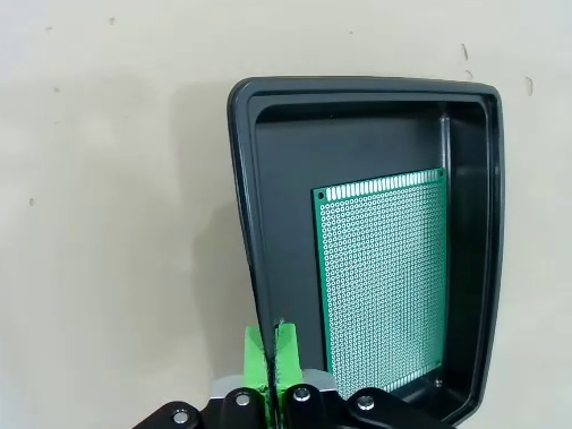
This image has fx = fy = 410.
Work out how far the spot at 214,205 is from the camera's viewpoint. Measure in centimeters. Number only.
19.2

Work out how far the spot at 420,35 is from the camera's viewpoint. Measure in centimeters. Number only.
20.1

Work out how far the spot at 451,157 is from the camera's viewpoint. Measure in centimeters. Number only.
18.1

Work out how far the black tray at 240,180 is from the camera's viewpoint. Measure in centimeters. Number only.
12.2

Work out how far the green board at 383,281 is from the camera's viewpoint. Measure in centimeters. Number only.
17.9

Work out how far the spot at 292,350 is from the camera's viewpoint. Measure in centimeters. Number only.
12.8

